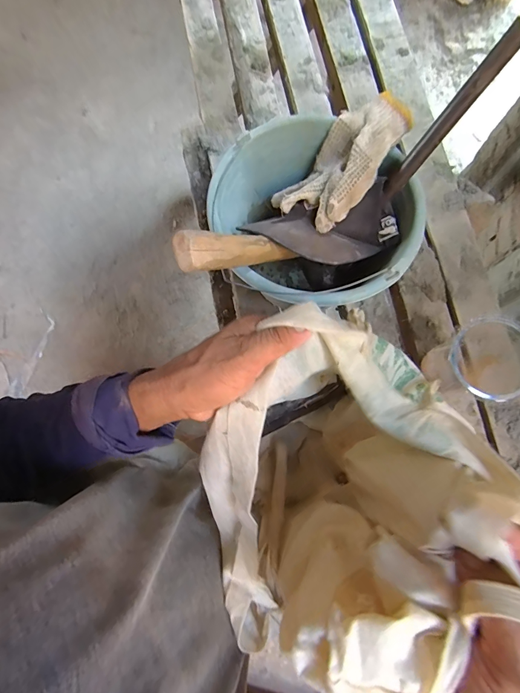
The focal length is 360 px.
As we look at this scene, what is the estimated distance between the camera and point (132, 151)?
62.23 inches

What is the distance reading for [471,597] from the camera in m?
0.186

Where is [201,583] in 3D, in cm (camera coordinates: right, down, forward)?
(-5.2, 21.0, 31.6)

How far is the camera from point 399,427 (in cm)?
32.2

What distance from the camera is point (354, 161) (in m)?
0.408

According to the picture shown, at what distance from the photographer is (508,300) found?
3.196ft

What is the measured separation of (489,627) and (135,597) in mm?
212

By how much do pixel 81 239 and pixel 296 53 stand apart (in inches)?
44.14

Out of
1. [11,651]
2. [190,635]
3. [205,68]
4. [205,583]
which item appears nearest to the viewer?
[11,651]

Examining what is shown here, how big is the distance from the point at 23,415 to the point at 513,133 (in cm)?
158.3

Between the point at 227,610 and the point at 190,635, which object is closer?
the point at 190,635

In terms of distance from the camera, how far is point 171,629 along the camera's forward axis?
0.863 feet

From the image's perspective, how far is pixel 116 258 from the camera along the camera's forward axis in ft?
4.785

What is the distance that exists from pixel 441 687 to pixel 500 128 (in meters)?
1.657

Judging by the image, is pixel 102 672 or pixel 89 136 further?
pixel 89 136

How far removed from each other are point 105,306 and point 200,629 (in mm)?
1423

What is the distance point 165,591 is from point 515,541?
24.7cm

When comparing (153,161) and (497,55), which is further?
(153,161)

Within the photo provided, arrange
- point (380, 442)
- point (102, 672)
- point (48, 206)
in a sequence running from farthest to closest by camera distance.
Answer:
1. point (48, 206)
2. point (380, 442)
3. point (102, 672)

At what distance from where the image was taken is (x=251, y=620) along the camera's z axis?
34.3 cm

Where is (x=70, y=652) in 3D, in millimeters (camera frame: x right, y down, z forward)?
(-97, 156, 182)

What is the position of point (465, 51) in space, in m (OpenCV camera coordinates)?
(1.006, -1.444, 1.748)

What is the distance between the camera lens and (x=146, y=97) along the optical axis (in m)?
1.620
